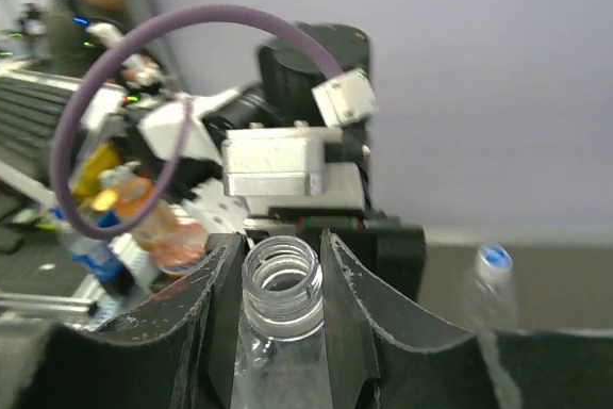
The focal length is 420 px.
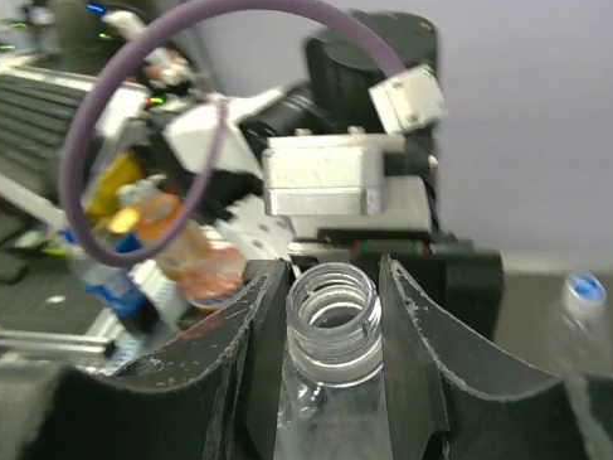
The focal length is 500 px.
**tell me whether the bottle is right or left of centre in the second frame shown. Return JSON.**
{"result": "right"}

